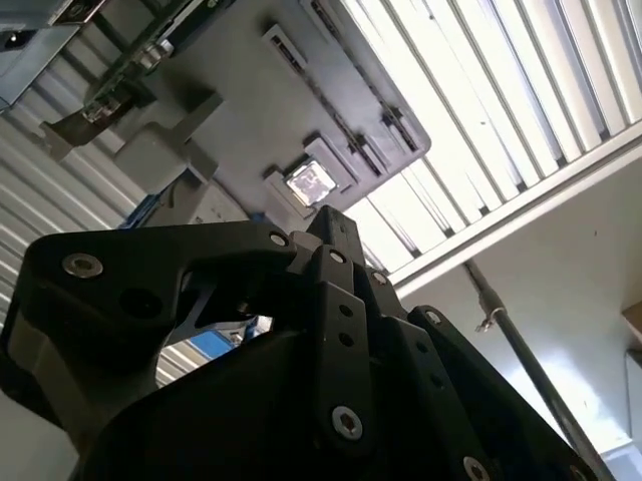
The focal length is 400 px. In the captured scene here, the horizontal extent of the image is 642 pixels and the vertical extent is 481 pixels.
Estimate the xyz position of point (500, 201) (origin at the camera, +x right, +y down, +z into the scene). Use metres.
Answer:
(0.175, -0.037, 0.383)

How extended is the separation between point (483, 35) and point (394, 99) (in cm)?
8.3

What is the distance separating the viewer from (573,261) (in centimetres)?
99.4

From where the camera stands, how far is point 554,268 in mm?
1001

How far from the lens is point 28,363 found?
0.071 metres

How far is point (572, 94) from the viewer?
0.334m

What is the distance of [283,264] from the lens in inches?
4.26

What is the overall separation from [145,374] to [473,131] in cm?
34.5

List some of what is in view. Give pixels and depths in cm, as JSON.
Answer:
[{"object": "holder", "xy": [251, 100], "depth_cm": 31.9}]

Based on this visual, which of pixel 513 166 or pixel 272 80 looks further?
pixel 513 166

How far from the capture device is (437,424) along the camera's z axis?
69 mm

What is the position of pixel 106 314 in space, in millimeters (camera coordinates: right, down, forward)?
(-35, 12, 65)

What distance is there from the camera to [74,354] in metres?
0.067

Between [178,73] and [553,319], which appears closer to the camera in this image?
[178,73]

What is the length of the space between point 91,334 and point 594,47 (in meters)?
0.398

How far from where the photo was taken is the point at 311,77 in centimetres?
31.1

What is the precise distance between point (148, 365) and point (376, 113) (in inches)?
11.58

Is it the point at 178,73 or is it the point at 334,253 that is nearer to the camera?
the point at 334,253
